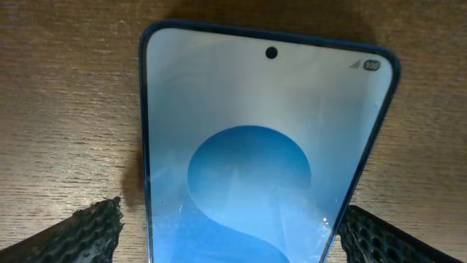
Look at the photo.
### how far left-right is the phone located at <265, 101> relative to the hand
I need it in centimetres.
right by 1.1

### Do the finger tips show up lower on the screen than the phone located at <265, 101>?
yes

